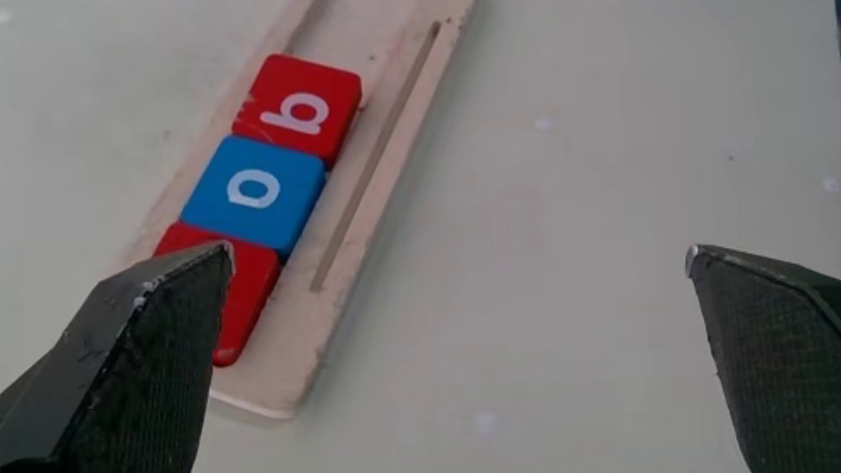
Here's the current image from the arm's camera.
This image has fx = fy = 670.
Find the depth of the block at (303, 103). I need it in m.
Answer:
about 0.203 metres
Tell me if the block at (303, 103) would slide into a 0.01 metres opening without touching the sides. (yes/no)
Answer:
no
